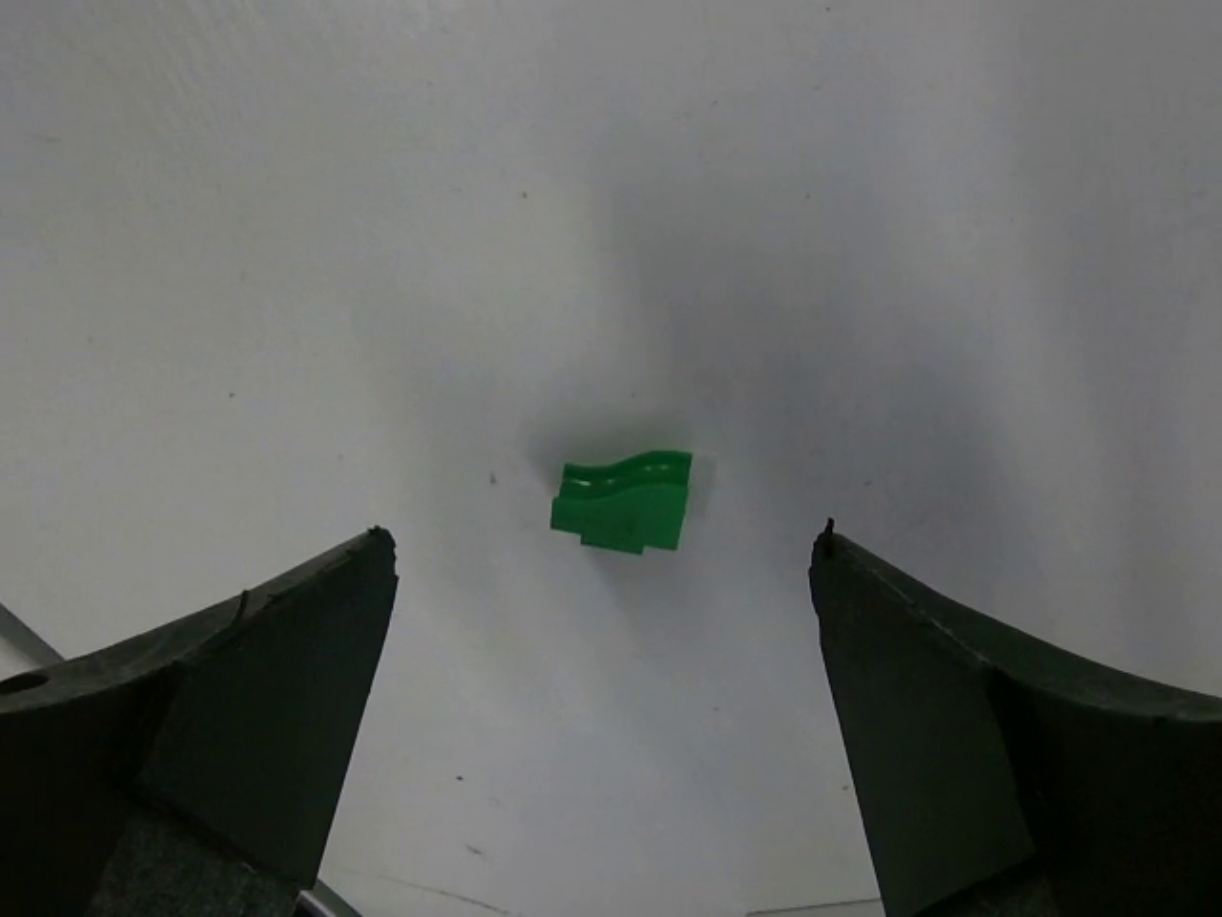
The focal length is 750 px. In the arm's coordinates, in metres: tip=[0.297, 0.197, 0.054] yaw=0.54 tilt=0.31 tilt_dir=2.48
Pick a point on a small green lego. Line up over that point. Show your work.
Small green lego: pixel (625, 507)
Where the gripper would land: (626, 436)
Gap right in the image ≈ 0.001 m
Gap up in the image ≈ -0.011 m
Image right, in the arm's axes = (cos(yaw), sin(yaw)) = (cos(0.54), sin(0.54)) = (0.858, 0.514)
Image up, in the arm's axes = (-sin(yaw), cos(yaw)) = (-0.514, 0.858)
Move = gap right × image right + gap up × image up = 0.001 × (0.858, 0.514) + (-0.011) × (-0.514, 0.858) = (0.007, -0.009) m
New position = tip + move = (0.297, 0.197) + (0.007, -0.009) = (0.304, 0.188) m
Length of the move = √(0.007² + (-0.009)²) = 0.011 m
Lined up before moving (within 0.02 m)? 0.011 < 0.02, so yes
